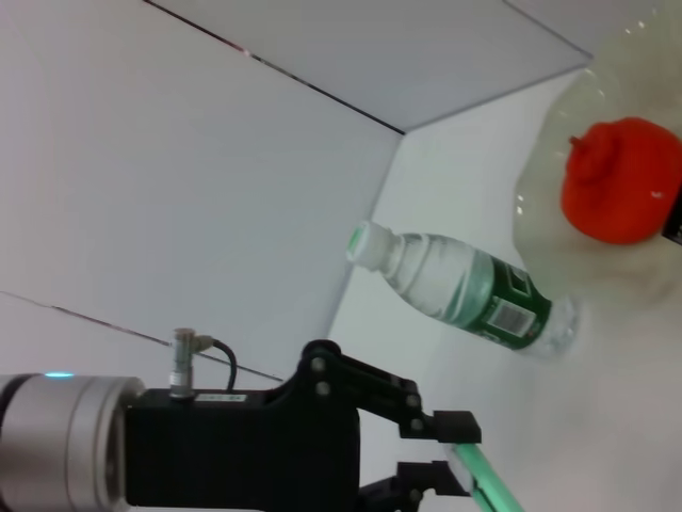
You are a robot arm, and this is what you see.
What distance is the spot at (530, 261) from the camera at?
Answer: 46.9 cm.
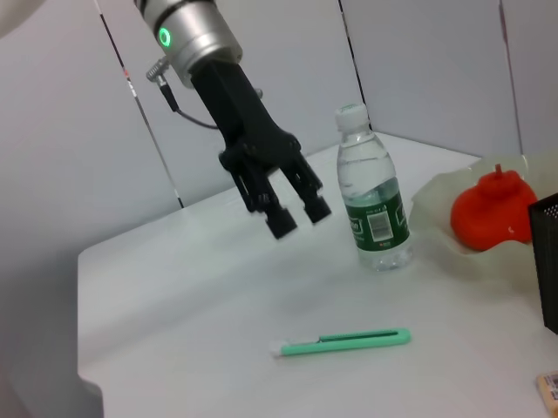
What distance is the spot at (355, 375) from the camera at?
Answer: 44.1 cm.
